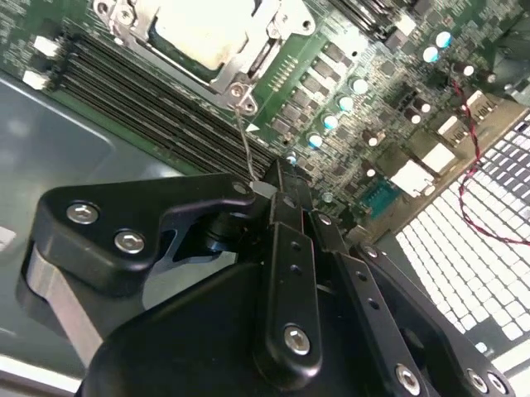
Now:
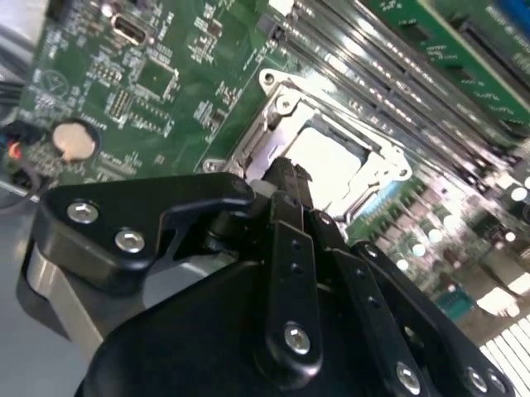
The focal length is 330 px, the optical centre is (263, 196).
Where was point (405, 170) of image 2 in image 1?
[308, 22]
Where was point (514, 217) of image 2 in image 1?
[431, 89]
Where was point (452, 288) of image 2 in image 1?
[372, 173]
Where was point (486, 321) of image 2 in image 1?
[405, 208]
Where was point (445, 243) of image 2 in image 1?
[363, 122]
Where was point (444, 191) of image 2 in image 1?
[354, 54]
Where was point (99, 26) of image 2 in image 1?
out of view
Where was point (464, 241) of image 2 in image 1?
[383, 120]
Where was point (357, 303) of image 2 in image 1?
on the gripper
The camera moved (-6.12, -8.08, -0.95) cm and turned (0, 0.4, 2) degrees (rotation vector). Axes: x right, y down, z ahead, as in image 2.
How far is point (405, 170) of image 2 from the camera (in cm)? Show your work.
Match in image 1: (308, 22)
Lens distortion: small
With the camera's turn undone = (308, 22) rotated by (0, -0.4, -2) degrees = (300, 21)
Parallax in y = 21 − 170 = -149 px
Pixels from centre = 21 − 196 = -175 px
Depth = (focal length × move down − pixels from centre × move ahead) / parallax = (330 × (-8.08) − (-175) × (-0.95)) / (-149) = (-2666.4 − 166.25) / (-149) = -2832.65 / (-149) = 19.0 cm
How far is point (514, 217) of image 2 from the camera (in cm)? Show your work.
Match in image 1: (431, 89)
Lens distortion: small
With the camera's turn undone = (431, 89) rotated by (0, -0.4, -2) degrees = (424, 84)
Parallax in y = 84 − 217 = -133 px
Pixels from centre = 84 − 196 = -112 px
Depth = (focal length × move down − pixels from centre × move ahead) / parallax = (330 × (-8.08) − (-112) × (-0.95)) / (-133) = (-2666.4 − 106.4) / (-133) = -2772.8 / (-133) = 20.8 cm
